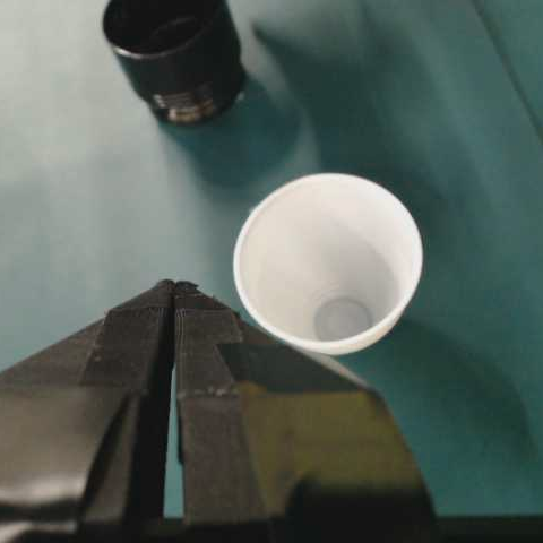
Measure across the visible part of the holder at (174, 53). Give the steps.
Real size ≈ 7.2 cm
Opposite edges: (118, 62), (241, 62)
Size in the image = 241 - 118 = 123 px
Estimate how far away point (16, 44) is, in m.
0.506
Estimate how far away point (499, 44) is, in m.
0.394
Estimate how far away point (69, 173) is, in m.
0.443
